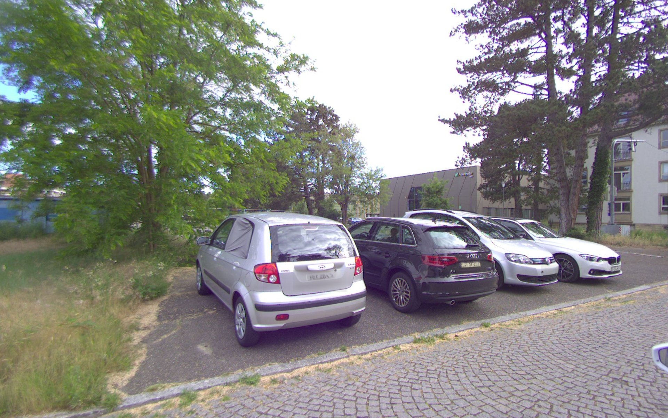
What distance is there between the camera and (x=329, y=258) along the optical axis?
4078mm

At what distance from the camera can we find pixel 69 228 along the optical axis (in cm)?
574

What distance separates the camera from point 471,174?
195 feet

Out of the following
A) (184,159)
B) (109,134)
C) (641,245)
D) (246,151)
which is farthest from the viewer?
(641,245)

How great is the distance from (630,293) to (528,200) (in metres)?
37.5

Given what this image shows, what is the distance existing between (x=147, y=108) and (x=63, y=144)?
10.6 ft

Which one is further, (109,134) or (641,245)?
(641,245)

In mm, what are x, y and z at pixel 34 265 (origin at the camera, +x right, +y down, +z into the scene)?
(-6145, 1052, 6967)

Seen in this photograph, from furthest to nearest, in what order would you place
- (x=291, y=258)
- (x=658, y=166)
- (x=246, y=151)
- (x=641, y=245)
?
(x=658, y=166), (x=641, y=245), (x=246, y=151), (x=291, y=258)

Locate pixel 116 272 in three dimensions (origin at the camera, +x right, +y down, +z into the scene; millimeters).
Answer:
(-4264, 1132, 6643)

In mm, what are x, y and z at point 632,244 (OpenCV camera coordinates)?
(14411, 1553, 16682)

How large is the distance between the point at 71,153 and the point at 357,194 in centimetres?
4390

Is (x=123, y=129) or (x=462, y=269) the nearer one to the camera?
(x=462, y=269)

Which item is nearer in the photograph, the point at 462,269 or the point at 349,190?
the point at 462,269

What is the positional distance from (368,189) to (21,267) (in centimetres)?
4306

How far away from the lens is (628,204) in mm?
40365

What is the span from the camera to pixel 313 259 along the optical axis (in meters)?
3.94

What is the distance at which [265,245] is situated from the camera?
3792mm

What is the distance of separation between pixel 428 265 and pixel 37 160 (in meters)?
7.13

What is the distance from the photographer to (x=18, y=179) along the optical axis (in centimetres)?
595

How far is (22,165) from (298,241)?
4881mm

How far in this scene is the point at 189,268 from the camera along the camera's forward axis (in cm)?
821

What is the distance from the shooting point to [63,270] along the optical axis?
268 inches
